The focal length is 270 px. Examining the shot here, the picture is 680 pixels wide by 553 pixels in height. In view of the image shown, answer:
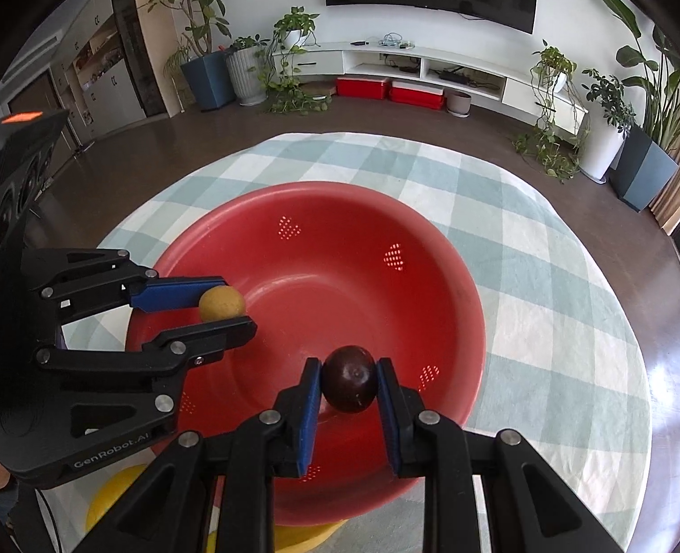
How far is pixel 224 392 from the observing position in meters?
0.152

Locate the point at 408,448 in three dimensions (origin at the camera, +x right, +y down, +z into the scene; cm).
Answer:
(1.9, 4.9, 6.5)

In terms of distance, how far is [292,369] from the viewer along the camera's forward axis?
163 mm

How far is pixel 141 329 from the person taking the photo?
12.7 cm

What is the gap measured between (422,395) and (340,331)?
0.073 metres

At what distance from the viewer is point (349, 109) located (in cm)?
153.0

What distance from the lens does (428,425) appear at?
0.069 metres

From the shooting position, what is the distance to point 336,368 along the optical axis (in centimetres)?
10.6

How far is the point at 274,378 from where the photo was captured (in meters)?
0.161

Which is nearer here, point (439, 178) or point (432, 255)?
point (432, 255)

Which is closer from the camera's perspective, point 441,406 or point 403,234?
point 441,406

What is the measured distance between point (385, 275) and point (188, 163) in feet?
5.543

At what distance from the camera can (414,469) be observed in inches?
2.37

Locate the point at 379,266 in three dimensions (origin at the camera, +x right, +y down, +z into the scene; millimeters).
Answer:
(26, -7, 180)

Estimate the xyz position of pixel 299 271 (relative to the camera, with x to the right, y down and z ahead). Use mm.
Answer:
(-30, -4, 202)

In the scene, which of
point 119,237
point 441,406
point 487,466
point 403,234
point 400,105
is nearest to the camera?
point 487,466

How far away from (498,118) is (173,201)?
2.081m

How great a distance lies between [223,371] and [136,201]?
1674 millimetres

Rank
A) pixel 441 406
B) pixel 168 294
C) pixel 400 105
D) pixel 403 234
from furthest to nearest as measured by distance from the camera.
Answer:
pixel 400 105
pixel 403 234
pixel 168 294
pixel 441 406

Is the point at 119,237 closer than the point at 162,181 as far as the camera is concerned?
Yes

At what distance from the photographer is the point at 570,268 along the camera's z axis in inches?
7.63

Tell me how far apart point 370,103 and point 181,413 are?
77.17 inches

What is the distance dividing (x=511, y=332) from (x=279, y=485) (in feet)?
0.580
